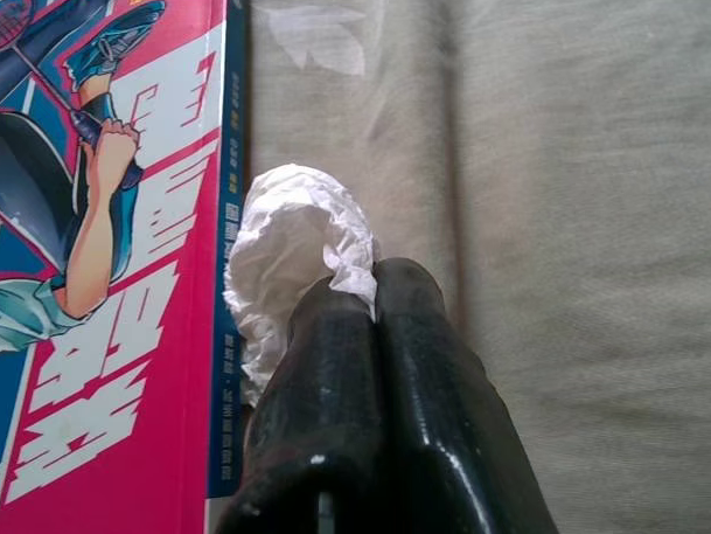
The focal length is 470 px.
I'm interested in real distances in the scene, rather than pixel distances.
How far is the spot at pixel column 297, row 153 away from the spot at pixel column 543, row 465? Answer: Somewhere around 98 mm.
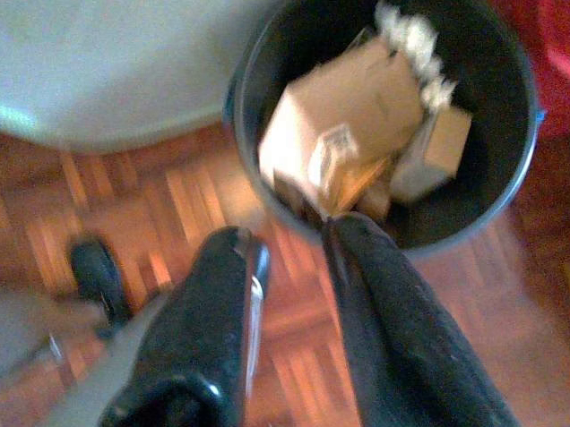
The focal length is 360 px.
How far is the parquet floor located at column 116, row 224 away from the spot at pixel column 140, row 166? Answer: Somewhere around 111 mm.
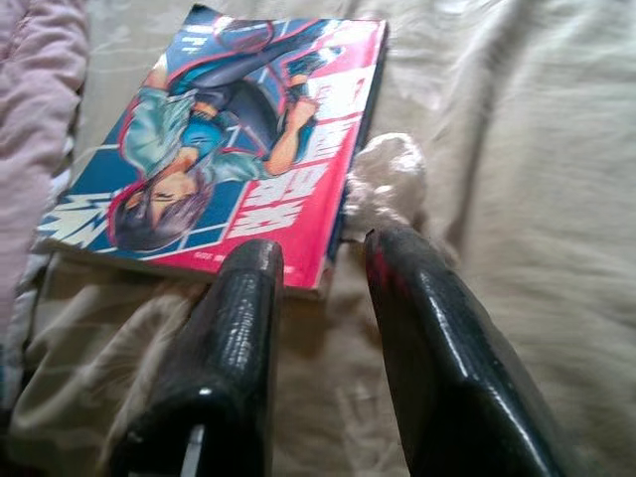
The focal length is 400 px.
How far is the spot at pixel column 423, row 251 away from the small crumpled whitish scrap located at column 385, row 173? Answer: Somewhere around 97 mm.
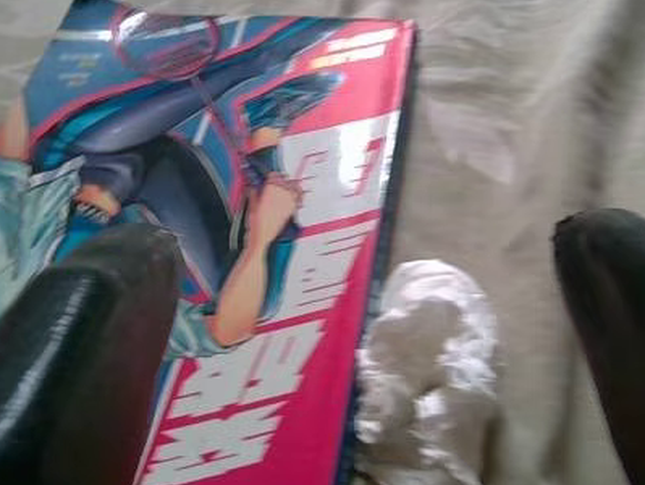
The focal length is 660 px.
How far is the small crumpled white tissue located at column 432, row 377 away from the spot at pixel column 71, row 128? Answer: Somewhere around 152 mm.
